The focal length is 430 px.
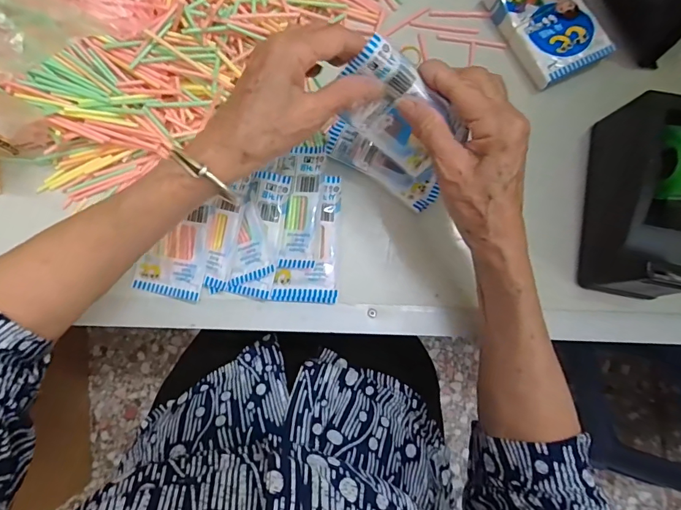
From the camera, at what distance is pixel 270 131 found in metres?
0.25

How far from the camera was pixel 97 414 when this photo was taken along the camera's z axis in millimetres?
944

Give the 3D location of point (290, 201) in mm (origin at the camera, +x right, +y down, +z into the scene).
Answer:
(-44, -46, 363)

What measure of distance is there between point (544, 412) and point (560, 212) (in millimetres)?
182

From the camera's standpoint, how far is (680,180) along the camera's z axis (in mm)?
323

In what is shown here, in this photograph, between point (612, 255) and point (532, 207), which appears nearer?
point (612, 255)

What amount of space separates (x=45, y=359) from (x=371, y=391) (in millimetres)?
281

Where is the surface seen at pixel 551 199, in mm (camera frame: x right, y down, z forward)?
(191, -52, 407)

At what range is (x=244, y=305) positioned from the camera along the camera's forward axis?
0.36 m

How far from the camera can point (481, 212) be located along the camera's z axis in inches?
10.97

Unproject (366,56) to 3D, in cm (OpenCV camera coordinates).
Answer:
(1.6, -12.7, 27.1)

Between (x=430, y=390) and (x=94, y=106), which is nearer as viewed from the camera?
(x=94, y=106)

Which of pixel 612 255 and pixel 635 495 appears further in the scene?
pixel 635 495

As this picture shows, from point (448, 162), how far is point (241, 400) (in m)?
0.27

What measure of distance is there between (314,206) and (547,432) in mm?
235

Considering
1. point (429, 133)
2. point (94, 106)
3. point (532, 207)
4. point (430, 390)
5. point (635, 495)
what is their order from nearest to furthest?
point (429, 133) → point (94, 106) → point (532, 207) → point (430, 390) → point (635, 495)

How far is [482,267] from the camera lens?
0.998ft

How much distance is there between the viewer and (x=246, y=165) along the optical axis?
0.25m

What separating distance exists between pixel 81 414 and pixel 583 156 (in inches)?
41.57

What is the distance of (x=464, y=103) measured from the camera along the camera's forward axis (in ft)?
0.90

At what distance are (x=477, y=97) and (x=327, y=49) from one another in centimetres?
9.9

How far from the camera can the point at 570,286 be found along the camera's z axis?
1.255ft

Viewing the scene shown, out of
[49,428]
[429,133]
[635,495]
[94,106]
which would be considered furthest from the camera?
[635,495]
